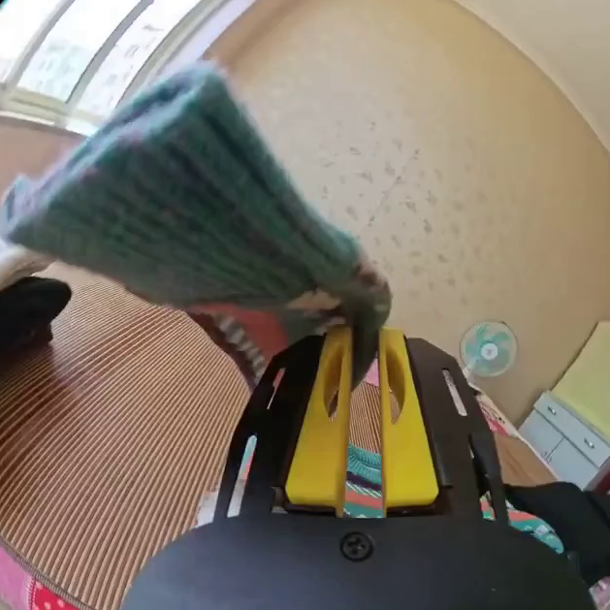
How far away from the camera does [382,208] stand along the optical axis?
183.7 centimetres

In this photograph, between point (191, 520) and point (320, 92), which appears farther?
point (320, 92)

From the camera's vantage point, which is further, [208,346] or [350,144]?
[350,144]

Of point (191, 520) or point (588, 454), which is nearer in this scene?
point (191, 520)

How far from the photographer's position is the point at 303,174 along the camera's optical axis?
6.111 ft

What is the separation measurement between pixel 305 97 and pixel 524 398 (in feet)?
10.747

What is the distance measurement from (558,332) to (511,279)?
83.3 centimetres

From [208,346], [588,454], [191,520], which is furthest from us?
[588,454]

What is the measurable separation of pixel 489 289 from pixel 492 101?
1.581 meters

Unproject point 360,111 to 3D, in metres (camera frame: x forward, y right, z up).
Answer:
(1.712, 0.320, 1.421)

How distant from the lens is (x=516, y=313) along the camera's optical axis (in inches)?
72.79

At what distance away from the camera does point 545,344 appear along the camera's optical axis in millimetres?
1870

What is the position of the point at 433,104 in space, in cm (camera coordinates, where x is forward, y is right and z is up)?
(160.0, 85.3, 154.1)

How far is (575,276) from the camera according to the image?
169.3 centimetres

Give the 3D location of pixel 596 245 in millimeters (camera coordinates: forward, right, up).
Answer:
(1585, 2690, 685)

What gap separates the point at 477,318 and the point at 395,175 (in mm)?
1296

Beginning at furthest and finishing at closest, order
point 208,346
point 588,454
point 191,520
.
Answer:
1. point 588,454
2. point 208,346
3. point 191,520

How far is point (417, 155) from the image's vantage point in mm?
1716

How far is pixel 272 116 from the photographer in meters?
1.795

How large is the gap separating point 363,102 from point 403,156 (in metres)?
0.521

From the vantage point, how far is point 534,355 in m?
1.903

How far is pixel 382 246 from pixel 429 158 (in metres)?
0.753

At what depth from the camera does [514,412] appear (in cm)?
202.0
